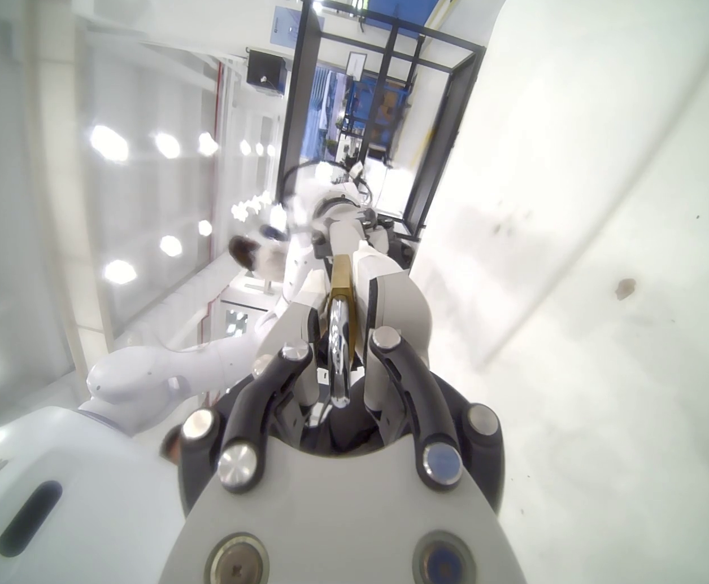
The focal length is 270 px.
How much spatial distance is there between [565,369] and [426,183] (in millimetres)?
1212

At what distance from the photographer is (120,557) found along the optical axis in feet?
0.734

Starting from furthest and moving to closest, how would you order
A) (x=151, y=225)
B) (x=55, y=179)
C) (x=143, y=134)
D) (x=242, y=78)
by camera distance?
(x=242, y=78) → (x=151, y=225) → (x=143, y=134) → (x=55, y=179)

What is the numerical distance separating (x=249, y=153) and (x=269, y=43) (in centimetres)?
236.2

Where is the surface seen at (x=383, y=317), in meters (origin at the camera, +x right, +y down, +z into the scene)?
(0.010, 0.009, 0.097)

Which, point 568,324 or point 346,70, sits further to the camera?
point 346,70

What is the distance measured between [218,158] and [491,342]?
5845mm

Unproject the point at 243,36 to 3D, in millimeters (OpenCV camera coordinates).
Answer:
(-1381, -3164, 3068)

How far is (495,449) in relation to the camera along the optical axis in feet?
0.223

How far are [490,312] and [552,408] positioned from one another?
114 millimetres

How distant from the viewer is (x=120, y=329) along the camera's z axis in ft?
13.216

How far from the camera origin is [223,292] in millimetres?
5607

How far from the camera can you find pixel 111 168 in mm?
3167

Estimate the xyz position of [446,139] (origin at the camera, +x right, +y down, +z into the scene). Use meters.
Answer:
(0.396, -0.659, 1.142)

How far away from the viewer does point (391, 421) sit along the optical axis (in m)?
0.085

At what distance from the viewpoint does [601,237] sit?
18.4cm

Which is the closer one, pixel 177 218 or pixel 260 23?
pixel 260 23

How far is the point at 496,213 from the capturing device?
0.316 meters

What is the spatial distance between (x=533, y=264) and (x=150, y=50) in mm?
5023

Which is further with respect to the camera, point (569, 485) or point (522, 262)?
point (522, 262)

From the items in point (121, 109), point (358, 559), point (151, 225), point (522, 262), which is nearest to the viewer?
point (358, 559)

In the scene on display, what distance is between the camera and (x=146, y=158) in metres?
3.574

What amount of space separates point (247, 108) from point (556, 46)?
588.3 cm
